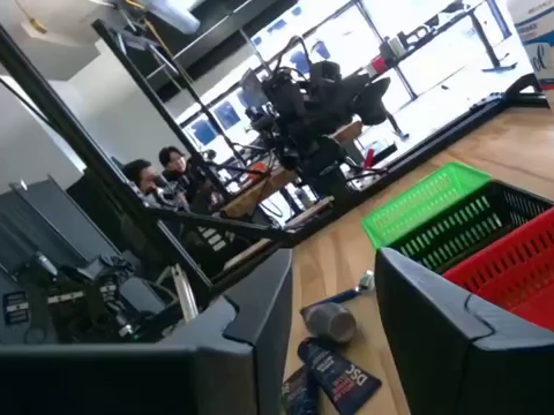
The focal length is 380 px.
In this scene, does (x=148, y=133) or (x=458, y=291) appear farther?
(x=148, y=133)

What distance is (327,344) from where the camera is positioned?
0.40 meters

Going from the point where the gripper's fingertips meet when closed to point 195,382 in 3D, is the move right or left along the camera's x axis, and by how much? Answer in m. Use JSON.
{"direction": "left", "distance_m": 0.027}

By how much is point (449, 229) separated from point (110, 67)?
4.35 metres

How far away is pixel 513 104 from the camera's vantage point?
70.8 centimetres

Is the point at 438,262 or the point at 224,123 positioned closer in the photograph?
the point at 438,262

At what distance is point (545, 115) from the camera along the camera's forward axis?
0.58 metres

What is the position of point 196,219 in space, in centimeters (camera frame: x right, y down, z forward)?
(-17.5, 2.7, 84.6)

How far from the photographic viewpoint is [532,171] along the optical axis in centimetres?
46.2

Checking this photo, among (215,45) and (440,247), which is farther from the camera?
(215,45)

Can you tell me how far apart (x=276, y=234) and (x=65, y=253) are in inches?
129.70

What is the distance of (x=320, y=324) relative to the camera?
15.65 inches

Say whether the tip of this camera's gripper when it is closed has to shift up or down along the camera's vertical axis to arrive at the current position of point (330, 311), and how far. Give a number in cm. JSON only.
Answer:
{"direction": "down", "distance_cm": 9.2}

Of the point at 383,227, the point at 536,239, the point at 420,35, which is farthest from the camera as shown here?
the point at 420,35

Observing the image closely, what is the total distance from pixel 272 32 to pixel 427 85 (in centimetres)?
183.0

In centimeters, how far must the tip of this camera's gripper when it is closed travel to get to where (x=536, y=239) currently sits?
26.4

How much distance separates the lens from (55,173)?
12.309 feet

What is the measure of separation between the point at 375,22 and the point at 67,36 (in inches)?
121.16

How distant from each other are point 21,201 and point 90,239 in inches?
25.77

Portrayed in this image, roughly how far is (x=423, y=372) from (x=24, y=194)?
4.17 metres

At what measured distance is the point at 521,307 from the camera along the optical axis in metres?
0.29

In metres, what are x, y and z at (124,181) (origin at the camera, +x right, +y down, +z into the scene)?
(-0.325, -0.056, 0.829)

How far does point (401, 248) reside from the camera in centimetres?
41.8

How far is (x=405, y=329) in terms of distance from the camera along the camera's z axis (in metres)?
0.09

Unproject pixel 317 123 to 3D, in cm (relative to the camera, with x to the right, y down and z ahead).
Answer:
(6.9, -13.9, 61.9)

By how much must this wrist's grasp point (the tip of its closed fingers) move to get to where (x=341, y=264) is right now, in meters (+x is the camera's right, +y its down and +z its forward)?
(0.081, 0.070, 0.469)

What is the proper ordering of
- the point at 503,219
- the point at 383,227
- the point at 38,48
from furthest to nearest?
the point at 38,48
the point at 383,227
the point at 503,219
